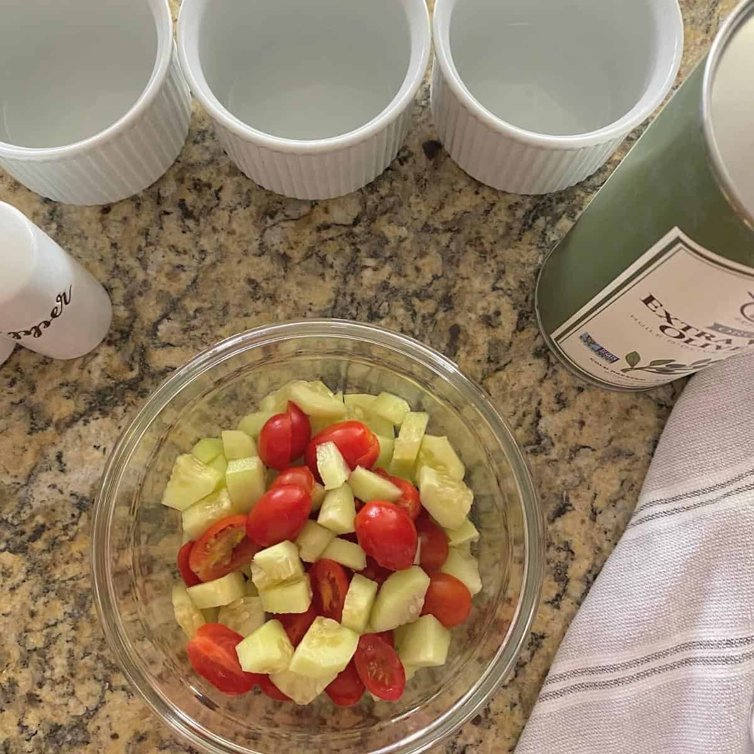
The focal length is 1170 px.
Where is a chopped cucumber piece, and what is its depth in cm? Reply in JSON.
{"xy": [324, 649], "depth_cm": 41.8}
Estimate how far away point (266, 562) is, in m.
0.42
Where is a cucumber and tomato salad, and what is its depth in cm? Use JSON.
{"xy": [323, 548], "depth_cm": 44.0}
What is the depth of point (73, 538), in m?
0.48
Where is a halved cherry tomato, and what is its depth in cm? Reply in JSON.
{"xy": [347, 444], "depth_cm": 43.6}
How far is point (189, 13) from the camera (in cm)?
43.6
